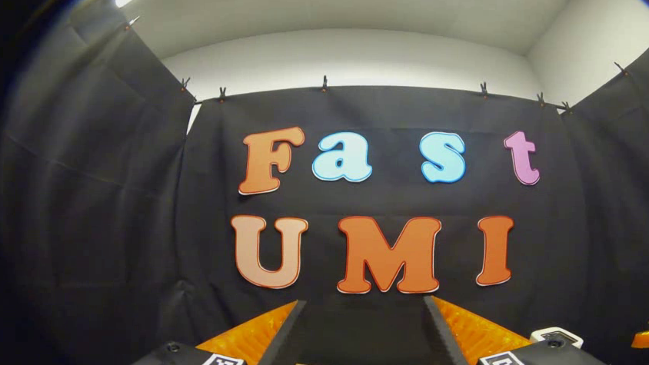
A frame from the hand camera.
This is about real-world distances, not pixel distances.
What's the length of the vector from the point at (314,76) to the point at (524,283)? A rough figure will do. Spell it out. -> two hundred twelve centimetres
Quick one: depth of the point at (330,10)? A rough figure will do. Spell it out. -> one hundred eighty-four centimetres
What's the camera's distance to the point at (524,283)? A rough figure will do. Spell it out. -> fifty-eight centimetres
